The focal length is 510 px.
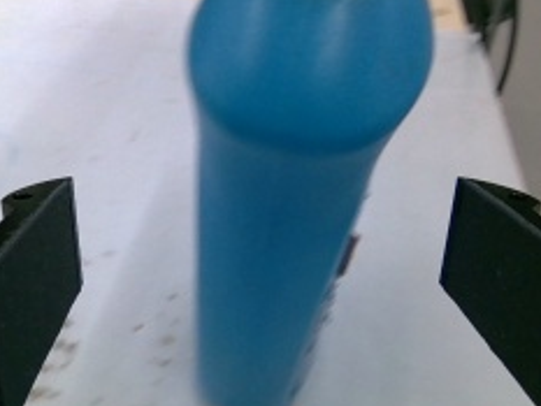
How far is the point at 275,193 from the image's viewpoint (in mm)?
107

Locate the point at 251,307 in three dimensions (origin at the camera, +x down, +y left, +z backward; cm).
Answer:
(2.9, 0.5, -13.9)

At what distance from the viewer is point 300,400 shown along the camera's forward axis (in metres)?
0.215

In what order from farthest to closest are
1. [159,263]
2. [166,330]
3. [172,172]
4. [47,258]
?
[172,172]
[159,263]
[166,330]
[47,258]

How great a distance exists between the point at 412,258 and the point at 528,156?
135.4 cm

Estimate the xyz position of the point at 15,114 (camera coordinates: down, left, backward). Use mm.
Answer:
(-57, 166, -310)

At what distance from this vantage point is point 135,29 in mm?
387

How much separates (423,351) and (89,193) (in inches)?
7.44

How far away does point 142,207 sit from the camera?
10.71 inches

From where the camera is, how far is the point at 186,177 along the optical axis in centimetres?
29.1

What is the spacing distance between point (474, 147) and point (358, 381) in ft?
0.595

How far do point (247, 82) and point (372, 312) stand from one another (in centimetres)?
17.8

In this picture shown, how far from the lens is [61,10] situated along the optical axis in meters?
0.396

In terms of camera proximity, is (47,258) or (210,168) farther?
(210,168)

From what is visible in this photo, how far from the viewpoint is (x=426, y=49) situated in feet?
0.336

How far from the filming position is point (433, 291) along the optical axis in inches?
10.16

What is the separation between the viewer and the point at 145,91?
1.108 ft

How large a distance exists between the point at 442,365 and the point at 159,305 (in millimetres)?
131

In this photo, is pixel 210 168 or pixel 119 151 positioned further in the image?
pixel 119 151

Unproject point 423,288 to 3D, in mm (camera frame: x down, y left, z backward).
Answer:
(42, -75, -258)

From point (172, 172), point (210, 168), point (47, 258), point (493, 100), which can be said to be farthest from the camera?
point (493, 100)

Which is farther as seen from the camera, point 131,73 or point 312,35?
point 131,73

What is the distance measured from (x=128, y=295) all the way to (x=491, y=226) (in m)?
0.182
